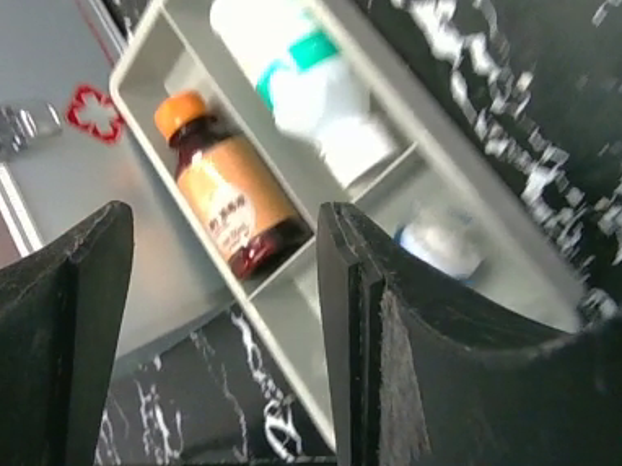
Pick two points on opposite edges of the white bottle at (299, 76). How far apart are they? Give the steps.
Physical span ≈ 3.7 cm
Opposite edges: (266, 101), (338, 49)
Span in the image = √((338 − 266)² + (101 − 49)²) = 89 px
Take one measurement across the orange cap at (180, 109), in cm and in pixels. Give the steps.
Physical span ≈ 2.8 cm
Opposite edges: (156, 126), (201, 96)
Span in the image = √((201 − 156)² + (126 − 96)²) = 54 px
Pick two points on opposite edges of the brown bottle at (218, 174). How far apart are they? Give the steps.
Physical span ≈ 10.2 cm
Opposite edges: (167, 99), (279, 263)
Span in the image = √((279 − 167)² + (263 − 99)²) = 199 px
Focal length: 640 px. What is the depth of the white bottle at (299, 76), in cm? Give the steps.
Distance from the camera = focal length × physical span ÷ span in the image = 640 × 3.7 ÷ 89 = 26.6 cm
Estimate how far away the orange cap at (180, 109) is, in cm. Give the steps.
Distance from the camera = focal length × physical span ÷ span in the image = 640 × 2.8 ÷ 54 = 33.2 cm
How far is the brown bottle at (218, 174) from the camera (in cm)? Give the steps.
Distance from the camera = focal length × physical span ÷ span in the image = 640 × 10.2 ÷ 199 = 32.8 cm
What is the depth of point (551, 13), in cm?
23.1
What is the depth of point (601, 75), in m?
0.224
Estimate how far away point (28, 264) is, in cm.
10.4
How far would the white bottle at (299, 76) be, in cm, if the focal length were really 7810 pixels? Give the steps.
Distance from the camera = focal length × physical span ÷ span in the image = 7810 × 3.7 ÷ 89 = 324.7 cm
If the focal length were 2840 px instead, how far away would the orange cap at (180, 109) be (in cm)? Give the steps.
Distance from the camera = focal length × physical span ÷ span in the image = 2840 × 2.8 ÷ 54 = 147.3 cm
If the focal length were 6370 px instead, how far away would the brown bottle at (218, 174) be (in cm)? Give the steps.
Distance from the camera = focal length × physical span ÷ span in the image = 6370 × 10.2 ÷ 199 = 326.5 cm
